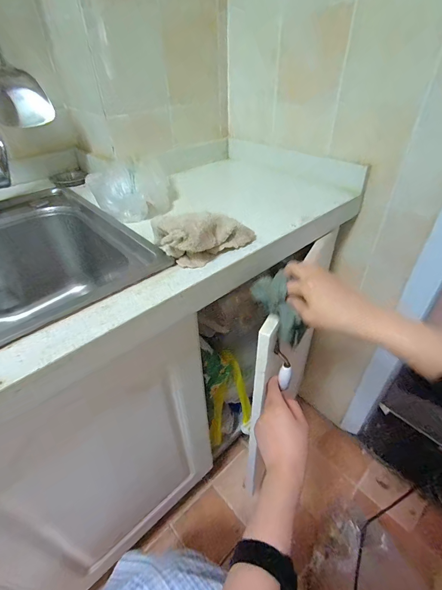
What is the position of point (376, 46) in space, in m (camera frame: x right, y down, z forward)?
(0.253, -0.405, 0.487)

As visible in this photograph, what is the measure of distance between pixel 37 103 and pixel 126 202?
28.8cm

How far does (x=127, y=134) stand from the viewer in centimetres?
63.0

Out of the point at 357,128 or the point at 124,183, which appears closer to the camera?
the point at 124,183

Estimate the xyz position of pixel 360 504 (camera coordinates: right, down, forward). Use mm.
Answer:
(386, 578, 826)

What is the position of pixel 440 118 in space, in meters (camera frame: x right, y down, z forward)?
(0.345, -0.276, 0.468)

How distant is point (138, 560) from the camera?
18.60 inches

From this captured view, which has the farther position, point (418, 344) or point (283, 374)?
point (283, 374)

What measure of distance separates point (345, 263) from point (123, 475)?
0.656m

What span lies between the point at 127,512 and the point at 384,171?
86.7 cm

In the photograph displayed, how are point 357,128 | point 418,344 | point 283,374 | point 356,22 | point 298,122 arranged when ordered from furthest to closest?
1. point 298,122
2. point 357,128
3. point 356,22
4. point 283,374
5. point 418,344

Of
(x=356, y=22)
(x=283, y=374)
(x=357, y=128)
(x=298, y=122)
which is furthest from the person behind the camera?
(x=298, y=122)

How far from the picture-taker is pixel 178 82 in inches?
25.09

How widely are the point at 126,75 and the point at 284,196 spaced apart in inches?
15.67

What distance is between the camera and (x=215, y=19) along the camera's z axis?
645 mm

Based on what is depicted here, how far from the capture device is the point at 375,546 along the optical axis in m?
0.683

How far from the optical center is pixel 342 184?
0.603 metres

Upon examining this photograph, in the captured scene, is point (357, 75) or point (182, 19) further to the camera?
point (182, 19)

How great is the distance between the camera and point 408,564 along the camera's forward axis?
2.175ft

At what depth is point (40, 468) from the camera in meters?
0.478

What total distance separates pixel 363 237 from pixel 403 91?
260 millimetres

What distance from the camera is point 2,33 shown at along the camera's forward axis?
0.596m

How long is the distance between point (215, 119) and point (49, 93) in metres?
0.378
